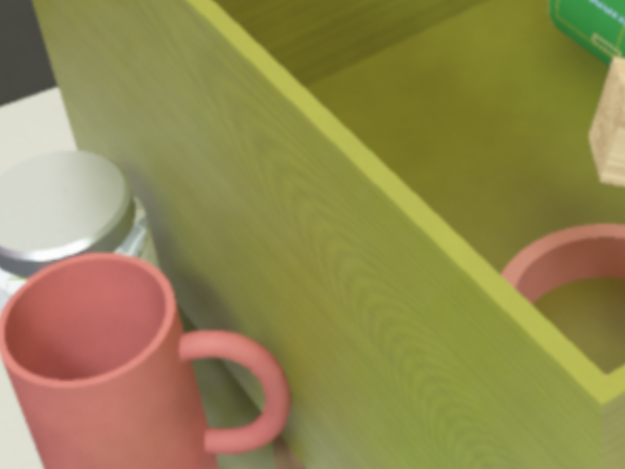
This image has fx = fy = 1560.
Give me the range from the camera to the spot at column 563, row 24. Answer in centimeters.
77.4 centimetres

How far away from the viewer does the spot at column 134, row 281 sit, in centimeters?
59.6 centimetres

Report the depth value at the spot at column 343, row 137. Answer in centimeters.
43.3 centimetres

